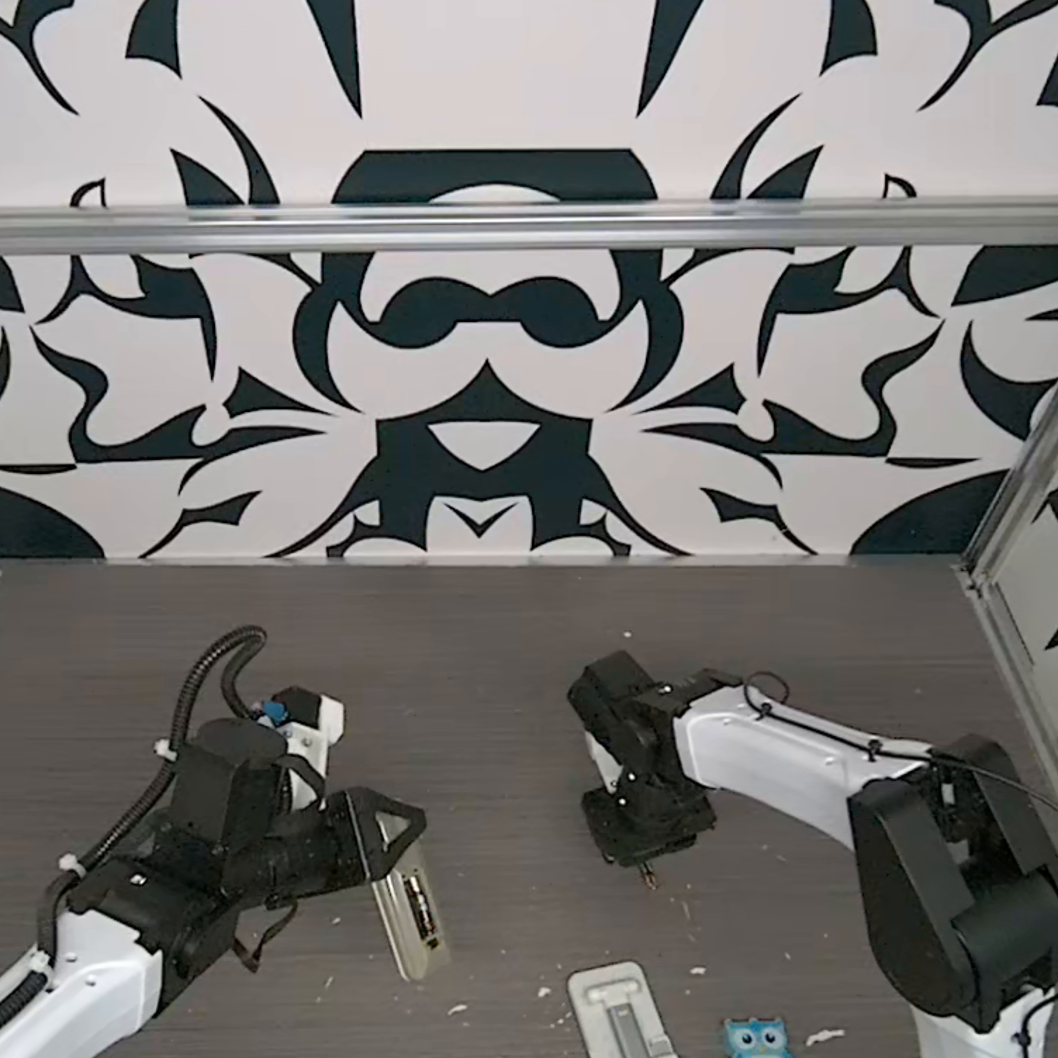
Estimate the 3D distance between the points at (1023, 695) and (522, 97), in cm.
81.6
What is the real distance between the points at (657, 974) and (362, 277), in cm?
68.9
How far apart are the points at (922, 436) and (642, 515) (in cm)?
30.6
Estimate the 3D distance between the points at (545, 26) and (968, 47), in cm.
34.3
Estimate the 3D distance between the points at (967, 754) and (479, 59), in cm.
65.8
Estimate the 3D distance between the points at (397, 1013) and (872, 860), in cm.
46.8
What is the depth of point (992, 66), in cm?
86.5
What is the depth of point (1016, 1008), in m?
0.570
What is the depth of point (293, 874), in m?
0.701
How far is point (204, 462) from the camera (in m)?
1.172
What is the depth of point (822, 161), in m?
0.925
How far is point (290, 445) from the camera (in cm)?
115.4
